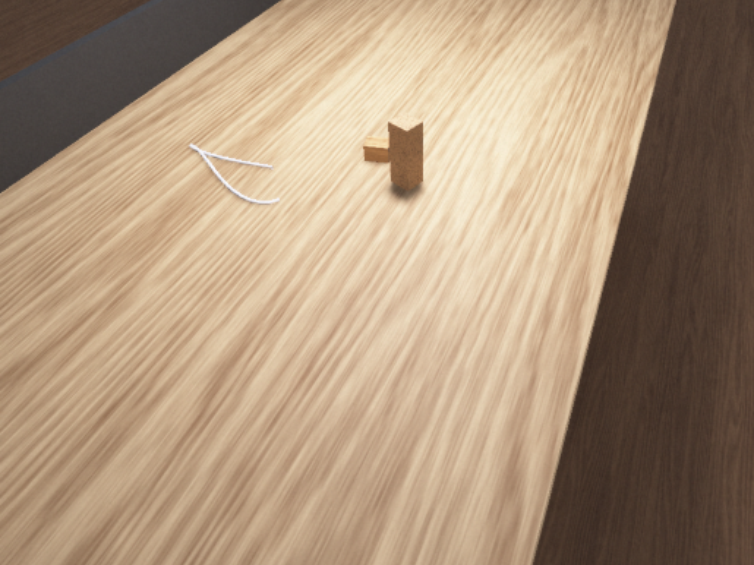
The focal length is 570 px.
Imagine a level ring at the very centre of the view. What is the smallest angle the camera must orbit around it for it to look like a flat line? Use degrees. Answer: 48°.
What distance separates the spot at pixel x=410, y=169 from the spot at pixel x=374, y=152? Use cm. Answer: 9.2 cm.
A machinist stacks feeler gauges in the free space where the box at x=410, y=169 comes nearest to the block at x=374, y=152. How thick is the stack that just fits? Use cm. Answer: 3.4 cm.
